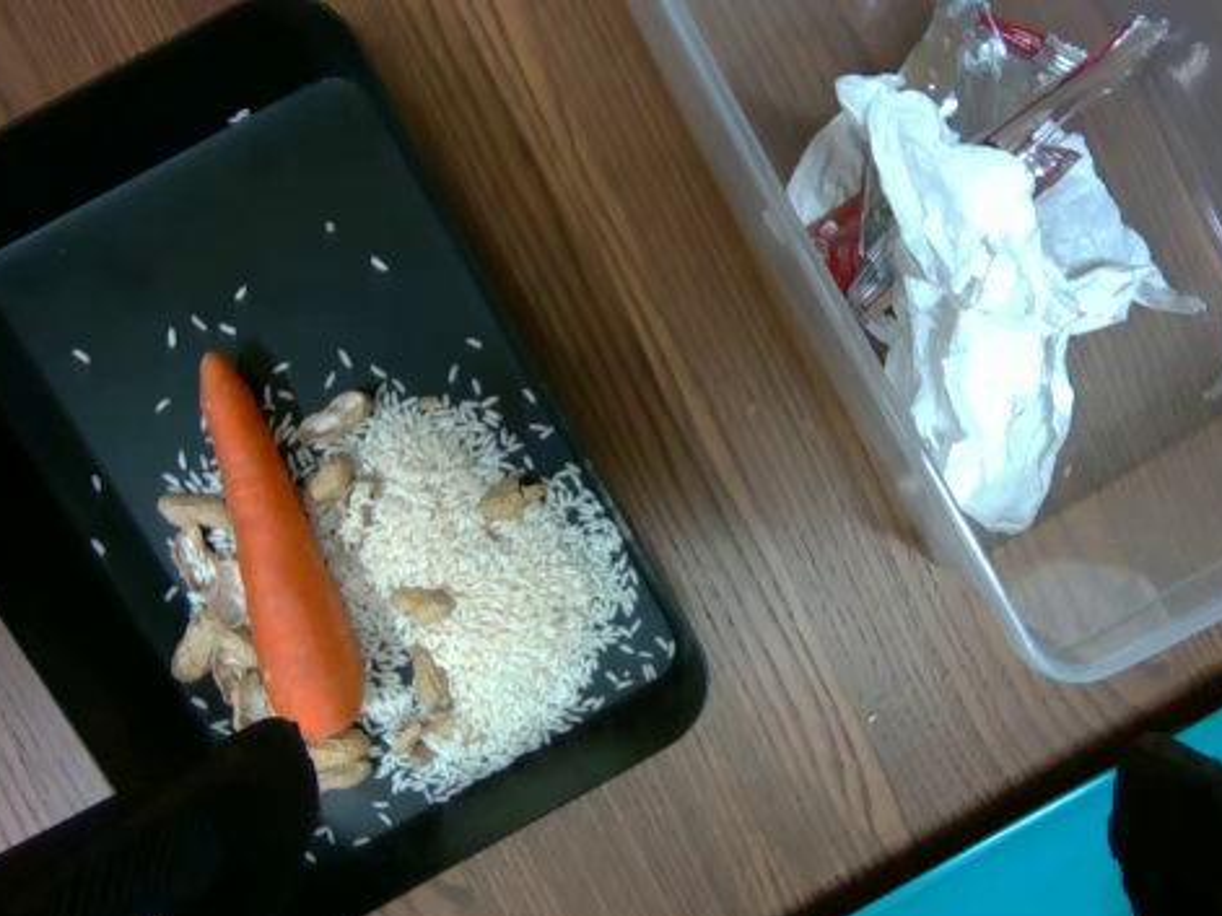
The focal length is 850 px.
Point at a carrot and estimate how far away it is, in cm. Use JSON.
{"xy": [294, 605], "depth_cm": 28.1}
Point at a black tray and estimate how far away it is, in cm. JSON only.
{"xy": [86, 232], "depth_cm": 29.1}
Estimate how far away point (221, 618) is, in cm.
29.5
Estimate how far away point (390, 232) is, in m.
0.30
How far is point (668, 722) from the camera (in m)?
0.31
